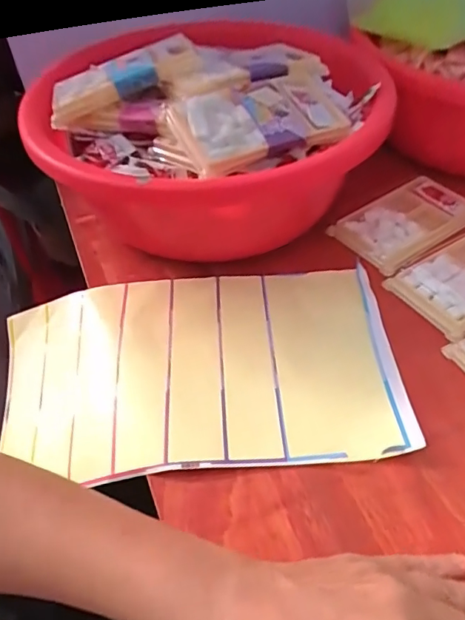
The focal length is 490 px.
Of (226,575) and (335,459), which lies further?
(335,459)

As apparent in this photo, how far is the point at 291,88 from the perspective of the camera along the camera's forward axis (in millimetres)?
405

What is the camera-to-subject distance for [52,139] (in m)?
0.38

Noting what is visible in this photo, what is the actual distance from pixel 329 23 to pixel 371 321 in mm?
292

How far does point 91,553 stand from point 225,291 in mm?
248

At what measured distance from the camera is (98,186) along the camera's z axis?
356 millimetres

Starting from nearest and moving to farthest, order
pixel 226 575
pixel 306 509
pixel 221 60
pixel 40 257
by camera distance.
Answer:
pixel 226 575 → pixel 306 509 → pixel 221 60 → pixel 40 257

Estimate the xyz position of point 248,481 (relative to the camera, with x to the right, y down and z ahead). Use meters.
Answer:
(0.010, 0.112, 0.317)

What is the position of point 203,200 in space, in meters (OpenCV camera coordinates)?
(-0.020, -0.075, 0.333)

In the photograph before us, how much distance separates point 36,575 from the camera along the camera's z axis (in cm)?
24.2

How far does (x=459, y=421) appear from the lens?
33.9cm

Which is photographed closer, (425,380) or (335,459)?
(335,459)

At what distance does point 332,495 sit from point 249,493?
2.07 inches

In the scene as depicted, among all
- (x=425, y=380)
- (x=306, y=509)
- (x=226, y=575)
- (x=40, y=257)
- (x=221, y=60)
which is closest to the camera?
(x=226, y=575)

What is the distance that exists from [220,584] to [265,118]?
310mm

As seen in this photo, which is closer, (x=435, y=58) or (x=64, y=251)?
(x=435, y=58)

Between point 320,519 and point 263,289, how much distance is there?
19.7cm

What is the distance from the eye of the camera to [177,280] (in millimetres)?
423

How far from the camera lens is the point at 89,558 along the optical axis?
9.31 inches

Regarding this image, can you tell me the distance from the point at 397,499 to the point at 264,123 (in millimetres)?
281

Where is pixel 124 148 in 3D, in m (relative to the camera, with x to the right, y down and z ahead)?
(-0.092, -0.137, 0.412)

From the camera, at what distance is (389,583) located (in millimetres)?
227

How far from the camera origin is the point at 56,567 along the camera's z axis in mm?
239
